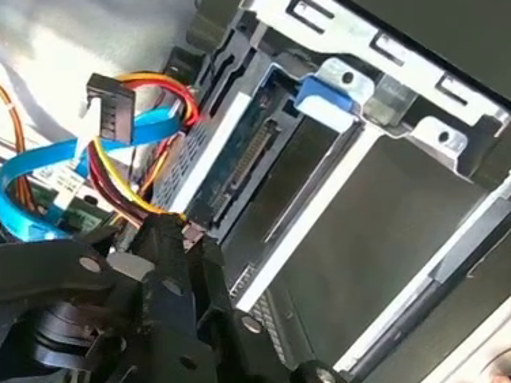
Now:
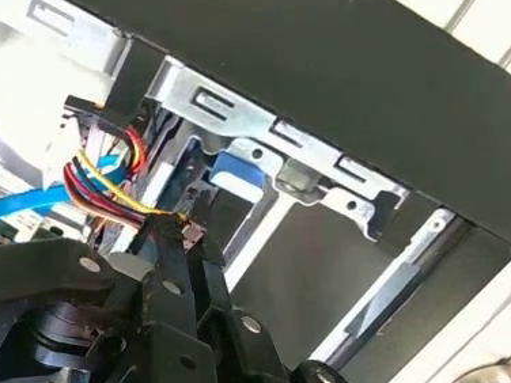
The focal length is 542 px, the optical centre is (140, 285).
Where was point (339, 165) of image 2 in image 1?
[440, 85]
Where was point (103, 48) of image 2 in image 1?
out of view
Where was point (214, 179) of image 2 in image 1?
[300, 106]
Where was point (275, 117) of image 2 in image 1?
[377, 30]
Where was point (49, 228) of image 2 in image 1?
[83, 197]
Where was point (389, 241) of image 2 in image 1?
[487, 171]
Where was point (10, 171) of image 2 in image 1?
[43, 136]
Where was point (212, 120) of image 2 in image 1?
[309, 33]
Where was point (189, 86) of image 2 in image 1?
out of view
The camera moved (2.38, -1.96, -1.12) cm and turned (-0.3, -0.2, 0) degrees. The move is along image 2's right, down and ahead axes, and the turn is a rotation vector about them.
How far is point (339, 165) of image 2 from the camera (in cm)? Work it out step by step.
In image 1: (440, 85)
Lens distortion: small
Corrected for the turn = (440, 85) rotated by (0.3, 0.2, 0) degrees = (443, 81)
Shift in x = 443 − 339 = 104 px
Pixels from centre = 443 − 140 = 303 px
Depth = (focal length × move right − pixels from centre × move ahead) / shift = (542 × 2.38 − 303 × (-1.12)) / 104 = (1289.96 − (-339.36)) / 104 = 1629.32 / 104 = 15.7 cm
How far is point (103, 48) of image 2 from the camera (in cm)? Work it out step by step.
In image 1: out of view, so can't triangulate
Depth ≈ 13.9 cm
